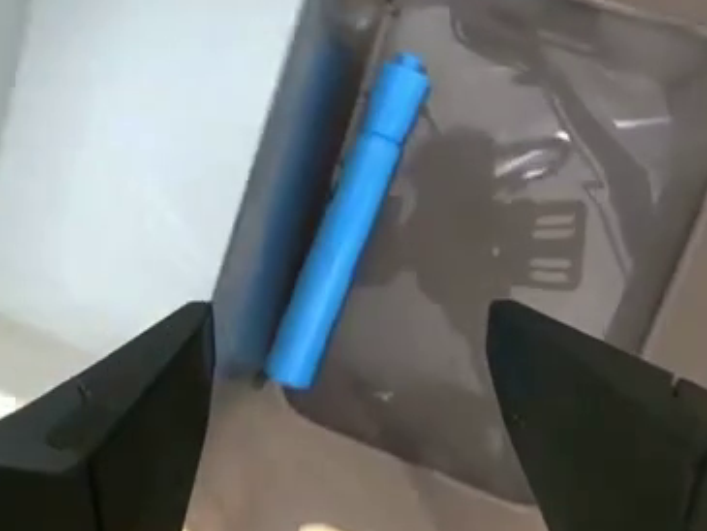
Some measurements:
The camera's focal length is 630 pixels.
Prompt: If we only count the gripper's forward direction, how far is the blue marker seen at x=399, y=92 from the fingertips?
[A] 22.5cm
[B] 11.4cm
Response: B

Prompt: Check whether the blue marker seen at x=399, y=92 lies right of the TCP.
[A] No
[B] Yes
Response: B

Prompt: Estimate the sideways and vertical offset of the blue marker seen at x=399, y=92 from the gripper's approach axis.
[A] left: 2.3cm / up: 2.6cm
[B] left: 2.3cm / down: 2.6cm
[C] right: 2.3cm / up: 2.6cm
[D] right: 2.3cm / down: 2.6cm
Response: C

